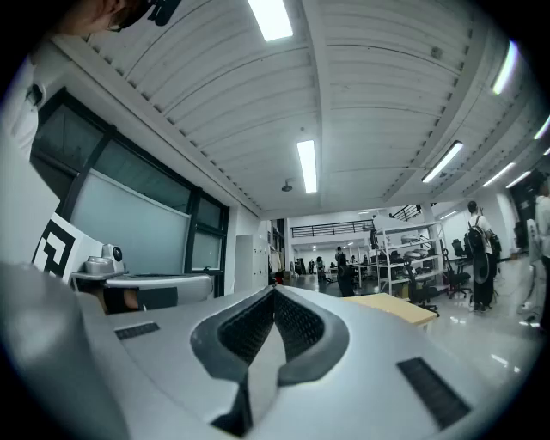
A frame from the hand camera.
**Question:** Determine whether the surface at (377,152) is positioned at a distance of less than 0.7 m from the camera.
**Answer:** no

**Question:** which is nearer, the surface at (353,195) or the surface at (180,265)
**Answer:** surface at (180,265)

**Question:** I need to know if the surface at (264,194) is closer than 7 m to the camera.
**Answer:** yes

